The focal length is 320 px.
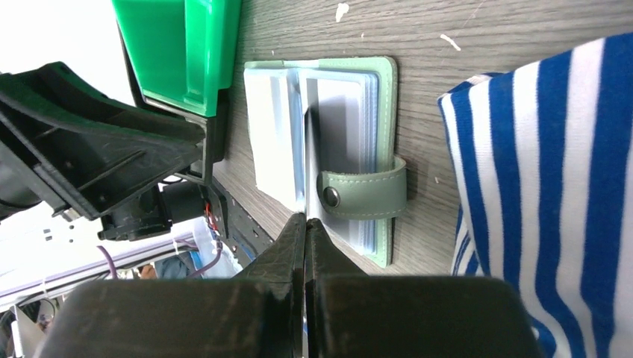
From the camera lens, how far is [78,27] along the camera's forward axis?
59.7 centimetres

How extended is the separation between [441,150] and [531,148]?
55 millimetres

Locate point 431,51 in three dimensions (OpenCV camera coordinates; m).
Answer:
(0.043, -0.048, 0.116)

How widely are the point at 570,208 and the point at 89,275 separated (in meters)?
0.90

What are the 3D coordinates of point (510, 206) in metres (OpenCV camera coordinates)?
(0.047, 0.005, 0.076)

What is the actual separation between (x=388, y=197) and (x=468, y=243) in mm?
34

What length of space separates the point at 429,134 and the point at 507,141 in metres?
0.05

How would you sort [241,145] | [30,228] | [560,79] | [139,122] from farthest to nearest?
1. [30,228]
2. [241,145]
3. [139,122]
4. [560,79]

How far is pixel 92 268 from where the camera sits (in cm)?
73.8

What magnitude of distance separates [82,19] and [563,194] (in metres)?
0.78

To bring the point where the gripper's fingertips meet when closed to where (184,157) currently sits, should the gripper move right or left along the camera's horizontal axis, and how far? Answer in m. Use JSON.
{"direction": "left", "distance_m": 0.087}

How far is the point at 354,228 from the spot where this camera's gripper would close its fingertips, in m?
0.03

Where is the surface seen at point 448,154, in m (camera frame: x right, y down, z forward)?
(0.051, -0.011, 0.121)

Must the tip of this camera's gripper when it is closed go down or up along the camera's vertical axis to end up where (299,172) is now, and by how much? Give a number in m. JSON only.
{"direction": "up", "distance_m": 0.025}

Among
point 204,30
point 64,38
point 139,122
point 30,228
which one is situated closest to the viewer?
point 204,30

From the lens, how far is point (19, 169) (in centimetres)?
20.0

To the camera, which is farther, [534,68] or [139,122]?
[139,122]

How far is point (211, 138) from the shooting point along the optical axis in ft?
1.07

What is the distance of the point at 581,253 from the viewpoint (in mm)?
64

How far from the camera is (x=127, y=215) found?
437mm

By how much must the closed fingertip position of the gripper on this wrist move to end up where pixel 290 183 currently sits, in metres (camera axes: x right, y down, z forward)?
(-0.012, -0.018, 0.067)

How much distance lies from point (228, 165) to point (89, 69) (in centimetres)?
46.0

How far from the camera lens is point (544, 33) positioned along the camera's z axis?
0.279 feet

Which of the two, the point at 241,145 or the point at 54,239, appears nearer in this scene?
the point at 241,145

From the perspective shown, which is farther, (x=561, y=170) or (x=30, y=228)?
(x=30, y=228)

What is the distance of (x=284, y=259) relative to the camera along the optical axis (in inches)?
3.55

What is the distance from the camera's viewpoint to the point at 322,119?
0.17 m
